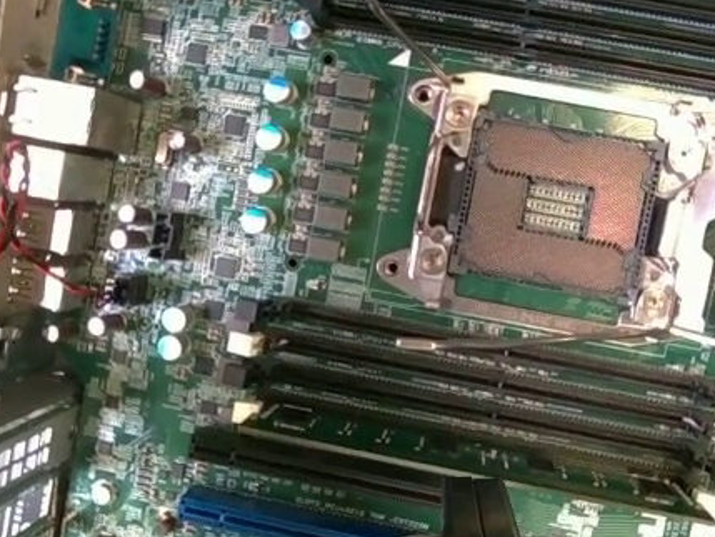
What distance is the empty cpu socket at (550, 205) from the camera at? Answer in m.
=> 0.203 m
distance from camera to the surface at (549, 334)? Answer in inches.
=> 8.1 in
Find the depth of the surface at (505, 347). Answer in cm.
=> 20.6 cm
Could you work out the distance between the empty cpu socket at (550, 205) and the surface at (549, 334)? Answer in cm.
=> 4.1 cm
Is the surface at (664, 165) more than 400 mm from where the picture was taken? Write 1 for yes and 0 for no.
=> 0
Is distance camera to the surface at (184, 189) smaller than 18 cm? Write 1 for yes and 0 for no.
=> 0
